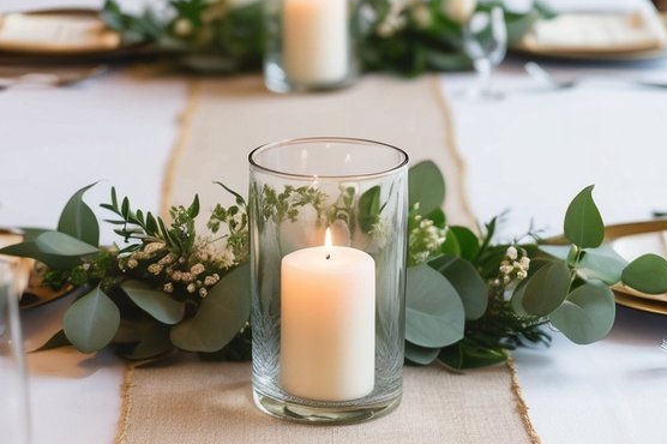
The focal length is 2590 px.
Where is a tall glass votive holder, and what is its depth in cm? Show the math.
Location: (328, 280)
Endpoints: (328, 139), (328, 423)
Size in the image = 423 − 139 = 284 px
Actual size ≈ 18.9 cm
Depth = focal length × actual size ÷ size in the image = 2590 × 18.9 ÷ 284 = 172.4 cm
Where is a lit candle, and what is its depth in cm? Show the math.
Location: (328, 323)
Endpoints: (328, 232), (328, 401)
Size in the image = 401 − 232 = 169 px
Actual size ≈ 11.3 cm
Depth = focal length × actual size ÷ size in the image = 2590 × 11.3 ÷ 169 = 173.2 cm
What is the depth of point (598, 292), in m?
1.84
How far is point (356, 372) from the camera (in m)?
1.74
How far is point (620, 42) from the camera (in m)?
2.67
